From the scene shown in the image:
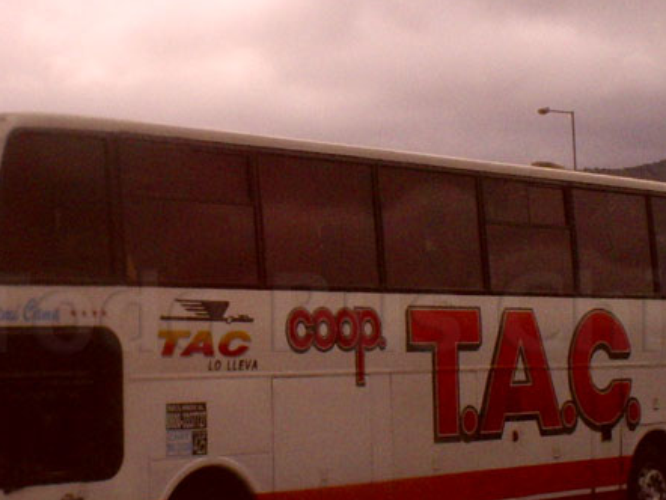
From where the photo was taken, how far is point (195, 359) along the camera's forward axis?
1146 centimetres

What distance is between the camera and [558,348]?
49.5ft

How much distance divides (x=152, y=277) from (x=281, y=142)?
1967 millimetres

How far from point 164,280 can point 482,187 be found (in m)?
4.34

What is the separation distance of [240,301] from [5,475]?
259cm

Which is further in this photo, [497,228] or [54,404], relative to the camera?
[497,228]

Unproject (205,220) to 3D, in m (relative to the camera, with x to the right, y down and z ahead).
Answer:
(-0.99, -0.23, 11.65)

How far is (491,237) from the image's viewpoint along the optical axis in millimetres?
14405

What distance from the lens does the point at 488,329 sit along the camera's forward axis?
1430 centimetres

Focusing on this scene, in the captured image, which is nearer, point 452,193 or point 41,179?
point 41,179

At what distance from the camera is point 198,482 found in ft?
37.9

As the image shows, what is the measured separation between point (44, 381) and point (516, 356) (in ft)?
18.7

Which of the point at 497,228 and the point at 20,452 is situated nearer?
the point at 20,452

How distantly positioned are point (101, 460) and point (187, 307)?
1410mm

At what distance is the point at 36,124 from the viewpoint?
10564mm

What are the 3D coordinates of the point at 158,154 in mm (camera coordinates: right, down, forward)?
(-1331, -731, 11436)

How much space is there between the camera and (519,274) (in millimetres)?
14695

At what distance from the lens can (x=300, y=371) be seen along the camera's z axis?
12.4 meters

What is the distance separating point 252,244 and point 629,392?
5796 mm

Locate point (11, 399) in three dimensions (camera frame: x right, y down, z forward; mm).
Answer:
(-2204, 1026, 10171)

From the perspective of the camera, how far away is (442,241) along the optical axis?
13.9 m
